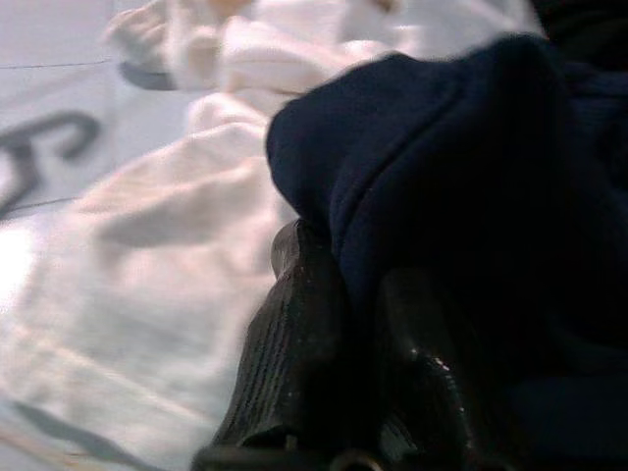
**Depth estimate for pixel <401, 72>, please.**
8.1 cm

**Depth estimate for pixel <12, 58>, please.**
22.4 cm

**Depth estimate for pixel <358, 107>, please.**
7.9 cm

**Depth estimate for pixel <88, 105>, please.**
21.6 cm

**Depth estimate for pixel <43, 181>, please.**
17.9 cm

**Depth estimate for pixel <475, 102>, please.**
7.1 cm

